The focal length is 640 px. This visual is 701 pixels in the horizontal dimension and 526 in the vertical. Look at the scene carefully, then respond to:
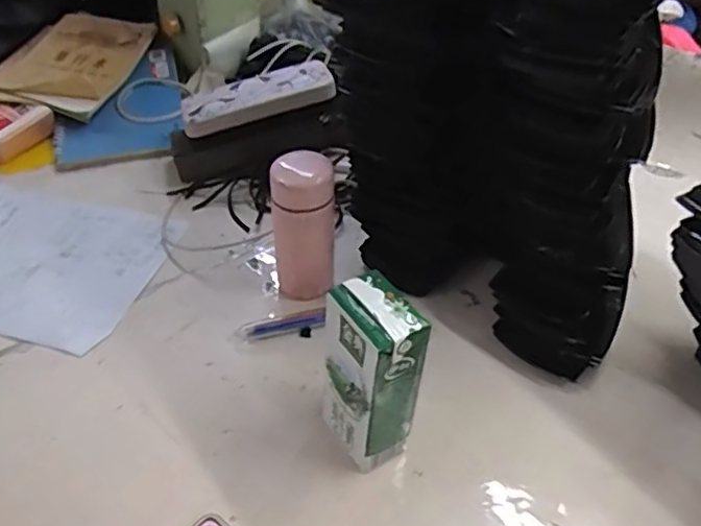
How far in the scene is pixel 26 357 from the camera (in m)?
0.500

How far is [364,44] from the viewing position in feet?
1.545

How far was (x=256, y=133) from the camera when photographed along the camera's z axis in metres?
0.663

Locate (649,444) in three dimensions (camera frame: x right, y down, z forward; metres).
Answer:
(0.204, 0.127, 0.467)

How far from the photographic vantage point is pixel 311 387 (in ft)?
1.607

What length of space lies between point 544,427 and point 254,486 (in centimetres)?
20.8

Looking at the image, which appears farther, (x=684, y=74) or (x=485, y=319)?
(x=684, y=74)

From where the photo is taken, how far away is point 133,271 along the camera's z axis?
1.905 feet

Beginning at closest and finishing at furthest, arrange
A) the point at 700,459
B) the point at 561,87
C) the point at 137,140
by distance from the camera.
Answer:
the point at 561,87
the point at 700,459
the point at 137,140

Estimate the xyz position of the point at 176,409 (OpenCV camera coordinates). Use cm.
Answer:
(-13.2, 11.1, 46.6)

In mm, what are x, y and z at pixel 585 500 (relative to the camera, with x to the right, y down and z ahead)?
(151, 155, 429)

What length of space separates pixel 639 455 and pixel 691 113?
36.3 centimetres

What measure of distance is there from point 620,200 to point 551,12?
0.635 feet

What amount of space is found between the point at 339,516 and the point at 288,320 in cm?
17.5

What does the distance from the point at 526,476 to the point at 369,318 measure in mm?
168

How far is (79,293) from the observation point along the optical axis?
55.5 centimetres

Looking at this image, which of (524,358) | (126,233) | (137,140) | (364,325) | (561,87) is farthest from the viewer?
(137,140)

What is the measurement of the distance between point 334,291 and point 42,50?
2.098ft

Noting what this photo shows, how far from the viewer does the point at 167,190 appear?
671mm

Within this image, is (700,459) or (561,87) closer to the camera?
(561,87)

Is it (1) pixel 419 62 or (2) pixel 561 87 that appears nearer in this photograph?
(2) pixel 561 87

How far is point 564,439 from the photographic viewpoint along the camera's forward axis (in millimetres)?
462

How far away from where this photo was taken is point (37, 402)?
1.510 ft
